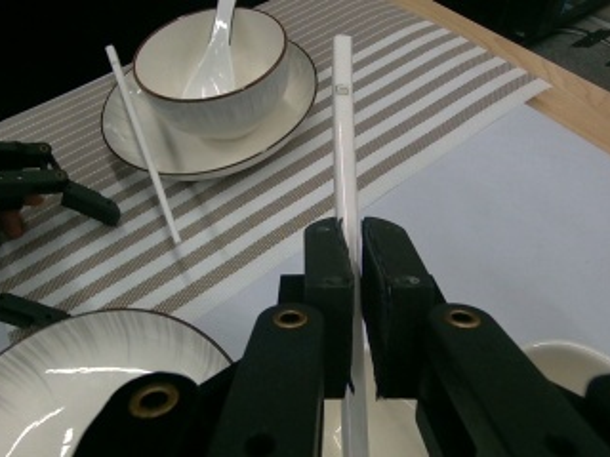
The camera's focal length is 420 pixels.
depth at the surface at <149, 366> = 236 millimetres
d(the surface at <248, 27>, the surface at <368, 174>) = 153 millimetres
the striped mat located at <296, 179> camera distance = 319 millimetres
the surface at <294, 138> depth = 345 millimetres
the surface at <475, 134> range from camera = 323 millimetres
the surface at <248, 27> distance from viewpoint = 332 millimetres
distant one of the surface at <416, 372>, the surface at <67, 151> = the surface at <67, 151>
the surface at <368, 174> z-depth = 313 millimetres
